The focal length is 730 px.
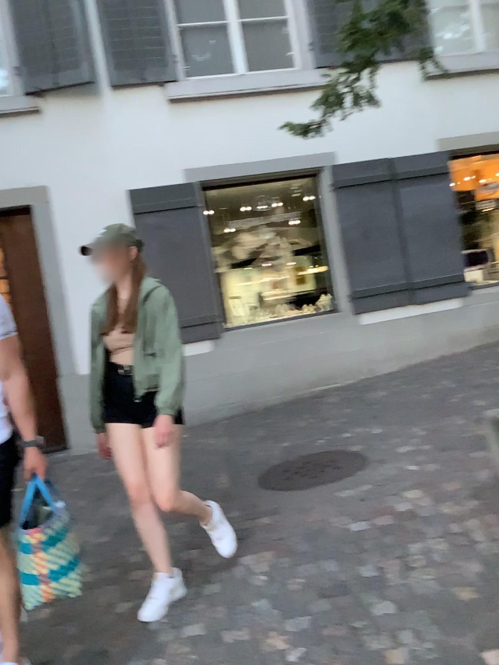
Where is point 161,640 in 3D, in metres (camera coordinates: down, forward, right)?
(1.19, 2.87, -0.34)

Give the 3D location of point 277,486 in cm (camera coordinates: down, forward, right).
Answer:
(93, 443, 17)

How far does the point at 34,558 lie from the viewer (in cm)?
257

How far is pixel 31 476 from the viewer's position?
261 cm

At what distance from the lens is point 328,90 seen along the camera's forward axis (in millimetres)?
2527

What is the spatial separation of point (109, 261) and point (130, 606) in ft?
4.89

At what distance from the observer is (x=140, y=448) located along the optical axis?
10.2 ft

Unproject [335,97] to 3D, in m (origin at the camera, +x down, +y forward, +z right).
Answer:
(-0.83, 2.53, 0.30)

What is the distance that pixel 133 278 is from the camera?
3.13 m

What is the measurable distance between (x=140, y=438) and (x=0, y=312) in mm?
823

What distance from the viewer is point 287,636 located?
107 inches

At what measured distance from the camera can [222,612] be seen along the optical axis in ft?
9.80

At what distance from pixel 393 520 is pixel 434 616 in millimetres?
889

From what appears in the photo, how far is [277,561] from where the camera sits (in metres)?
3.37

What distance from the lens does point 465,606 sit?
2711mm
